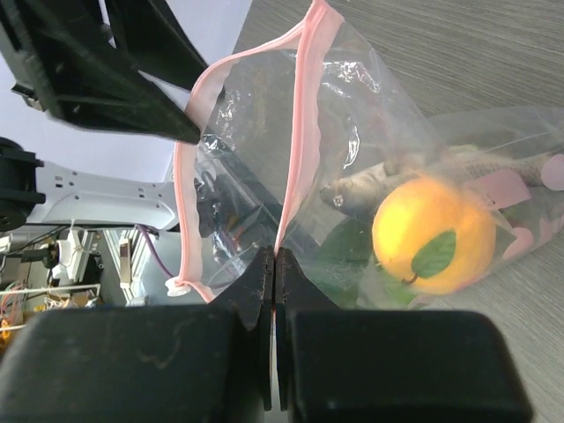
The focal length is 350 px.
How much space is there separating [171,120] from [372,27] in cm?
38.0

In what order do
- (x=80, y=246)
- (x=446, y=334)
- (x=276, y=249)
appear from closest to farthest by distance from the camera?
(x=446, y=334), (x=276, y=249), (x=80, y=246)

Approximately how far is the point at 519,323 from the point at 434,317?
38.2 centimetres

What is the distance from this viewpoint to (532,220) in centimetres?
32.0

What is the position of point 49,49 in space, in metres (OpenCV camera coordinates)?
(-0.113, -0.078, 0.165)

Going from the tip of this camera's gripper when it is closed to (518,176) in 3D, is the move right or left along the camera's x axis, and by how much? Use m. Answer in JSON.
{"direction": "right", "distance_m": 0.233}

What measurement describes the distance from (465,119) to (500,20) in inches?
4.06

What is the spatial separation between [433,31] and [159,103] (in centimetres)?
36.0

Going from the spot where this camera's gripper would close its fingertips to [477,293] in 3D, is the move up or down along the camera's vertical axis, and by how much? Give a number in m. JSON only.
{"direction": "down", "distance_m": 0.068}

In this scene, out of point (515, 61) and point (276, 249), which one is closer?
point (276, 249)

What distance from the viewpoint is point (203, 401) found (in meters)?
0.032

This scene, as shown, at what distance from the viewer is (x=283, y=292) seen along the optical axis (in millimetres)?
92

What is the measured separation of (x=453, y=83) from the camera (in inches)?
15.26

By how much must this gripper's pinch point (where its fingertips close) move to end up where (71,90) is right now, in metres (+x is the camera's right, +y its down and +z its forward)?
(-0.111, -0.083, 0.035)

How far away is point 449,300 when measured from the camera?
380mm

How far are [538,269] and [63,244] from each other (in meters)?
1.684

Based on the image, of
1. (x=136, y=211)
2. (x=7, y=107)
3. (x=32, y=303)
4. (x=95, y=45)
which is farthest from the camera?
(x=32, y=303)

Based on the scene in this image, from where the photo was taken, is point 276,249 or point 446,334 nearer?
point 446,334

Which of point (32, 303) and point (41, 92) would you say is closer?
point (41, 92)

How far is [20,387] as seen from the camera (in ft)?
0.100

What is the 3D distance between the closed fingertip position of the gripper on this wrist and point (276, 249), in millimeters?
16

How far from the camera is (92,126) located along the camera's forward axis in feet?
0.670

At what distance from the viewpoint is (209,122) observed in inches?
8.68

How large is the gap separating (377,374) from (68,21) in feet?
0.625

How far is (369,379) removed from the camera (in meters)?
0.031

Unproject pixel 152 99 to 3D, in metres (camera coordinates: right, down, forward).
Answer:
(-0.072, -0.062, 0.190)

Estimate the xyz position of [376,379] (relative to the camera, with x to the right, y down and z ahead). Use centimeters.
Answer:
(0.8, 1.5, 3.1)
